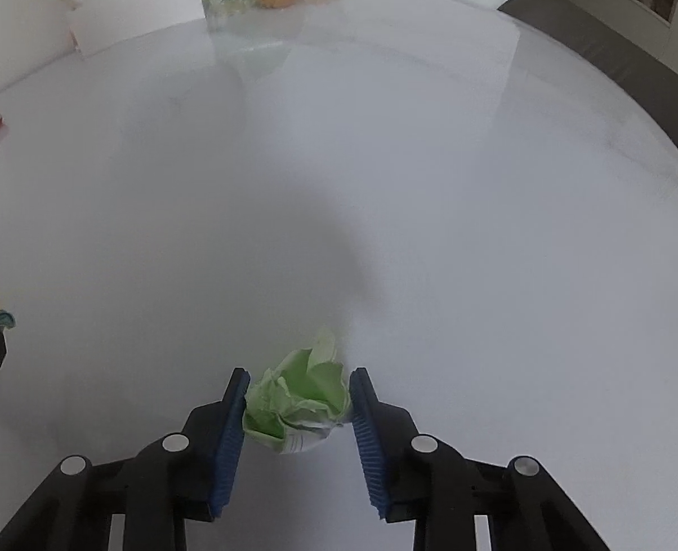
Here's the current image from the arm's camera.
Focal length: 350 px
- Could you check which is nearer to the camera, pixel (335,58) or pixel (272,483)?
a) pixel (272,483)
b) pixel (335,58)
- a) pixel (272,483)
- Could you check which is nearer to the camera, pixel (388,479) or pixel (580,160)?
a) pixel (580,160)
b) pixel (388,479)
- b) pixel (388,479)
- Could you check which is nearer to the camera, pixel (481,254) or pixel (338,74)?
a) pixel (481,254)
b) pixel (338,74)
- a) pixel (481,254)
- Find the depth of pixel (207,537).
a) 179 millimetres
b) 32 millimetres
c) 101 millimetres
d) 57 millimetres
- c) 101 millimetres
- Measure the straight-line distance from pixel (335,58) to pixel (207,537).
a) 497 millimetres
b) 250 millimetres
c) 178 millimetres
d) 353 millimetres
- d) 353 millimetres
